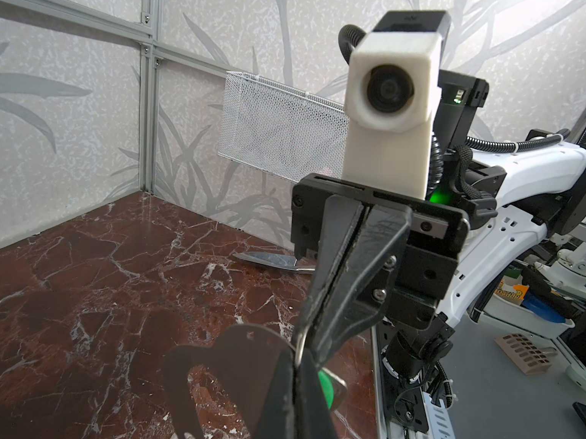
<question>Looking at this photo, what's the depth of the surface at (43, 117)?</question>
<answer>51.0 centimetres</answer>
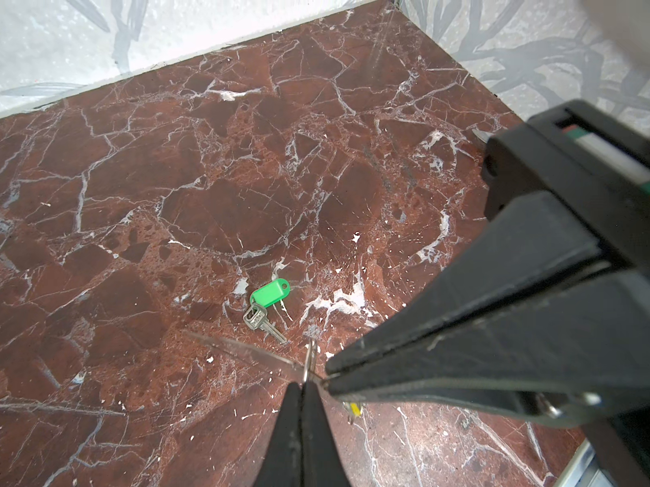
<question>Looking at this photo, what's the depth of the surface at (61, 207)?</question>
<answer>30.8 centimetres</answer>
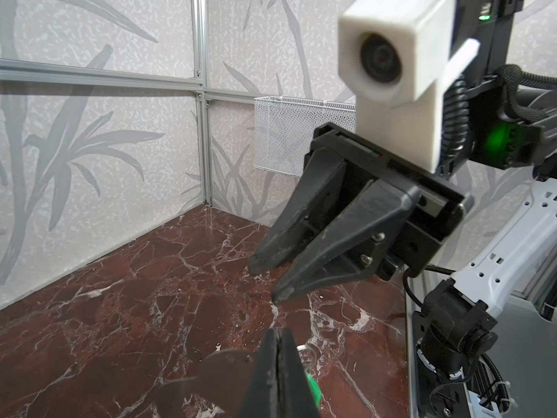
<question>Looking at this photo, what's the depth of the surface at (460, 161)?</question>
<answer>18.7 centimetres</answer>
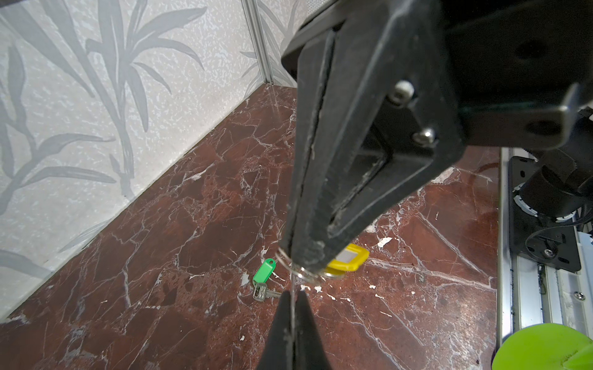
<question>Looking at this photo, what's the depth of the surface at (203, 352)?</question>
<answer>30.0 centimetres</answer>
